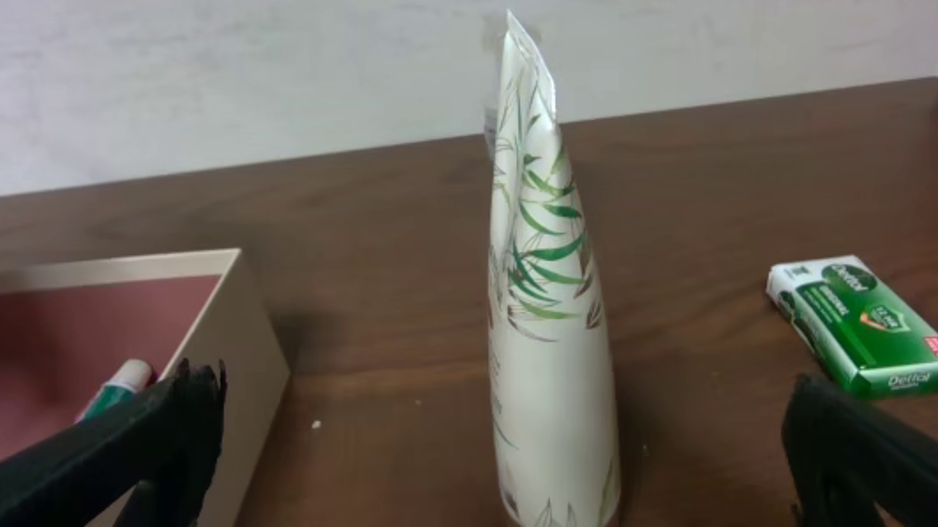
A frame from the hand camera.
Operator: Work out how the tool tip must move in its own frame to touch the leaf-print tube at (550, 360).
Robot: The hand-frame displacement from the fingertips to the leaf-print tube at (550, 360) is 1.5 cm right, 4.5 cm down and 6.9 cm forward.
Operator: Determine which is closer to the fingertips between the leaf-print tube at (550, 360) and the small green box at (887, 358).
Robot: Closest is the leaf-print tube.
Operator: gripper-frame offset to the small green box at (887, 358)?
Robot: It's 18.5 cm right, 10.8 cm down and 14.7 cm forward.
